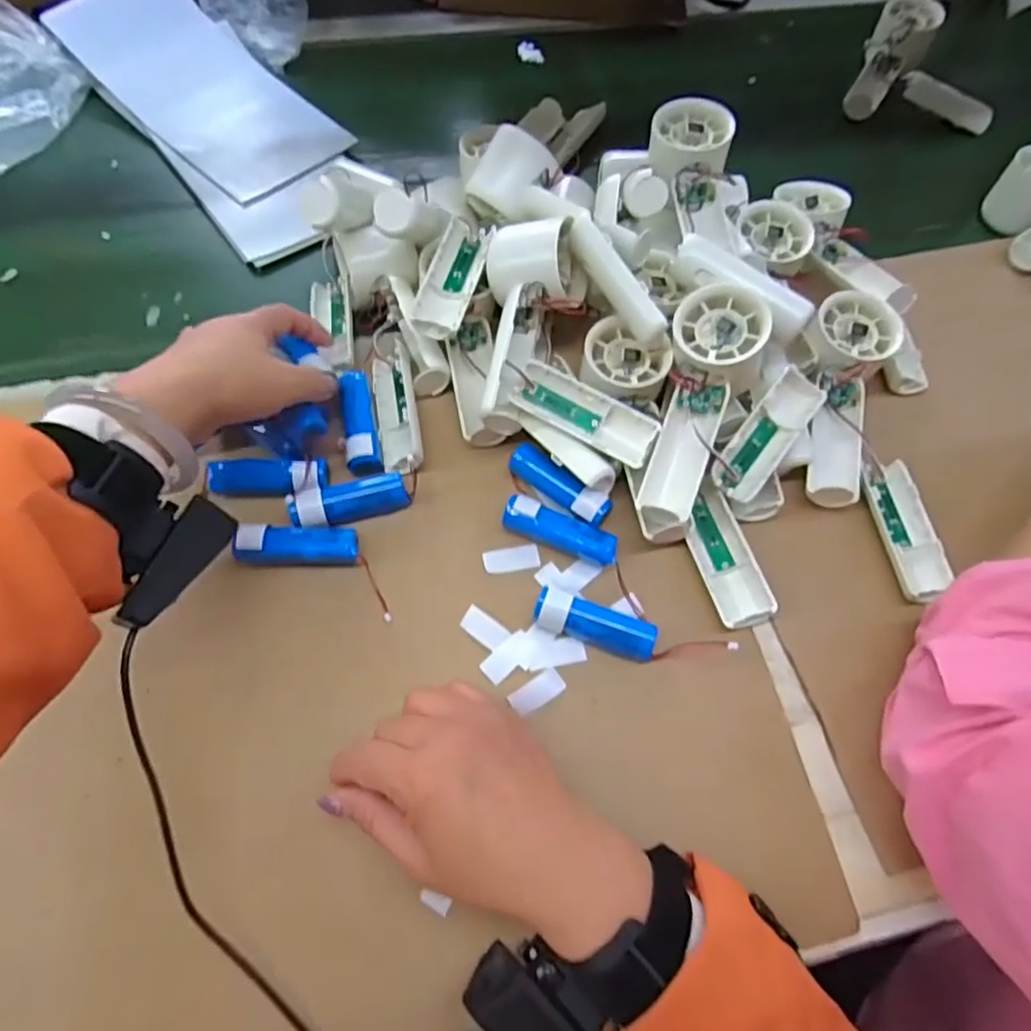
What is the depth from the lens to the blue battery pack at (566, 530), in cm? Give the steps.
Edges: (504, 508), (617, 555)
Physical size across the view ≈ 7.7 cm
Size in the image = √((617 - 504)² + (555 - 508)²) = 122 px
Focal length ≈ 660 px
Distance = focal length × physical size / size in the image = 660 × 7.7 / 122 = 41.7 cm
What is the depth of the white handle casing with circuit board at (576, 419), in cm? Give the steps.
Edges: (516, 379), (651, 448)
Physical size across the view ≈ 9.8 cm
Size in the image = √((651 - 516)² + (448 - 379)²) = 152 px
Distance = focal length × physical size / size in the image = 660 × 9.8 / 152 = 42.6 cm
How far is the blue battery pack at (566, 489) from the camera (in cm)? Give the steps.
Edges: (512, 452), (606, 516)
Physical size across the view ≈ 7.3 cm
Size in the image = √((606 - 512)² + (516 - 452)²) = 114 px
Distance = focal length × physical size / size in the image = 660 × 7.3 / 114 = 42.3 cm
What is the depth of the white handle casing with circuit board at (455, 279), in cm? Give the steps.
Edges: (471, 227), (425, 335)
Physical size across the view ≈ 7.9 cm
Size in the image = √((471 - 425)² + (335 - 227)²) = 117 px
Distance = focal length × physical size / size in the image = 660 × 7.9 / 117 = 44.6 cm
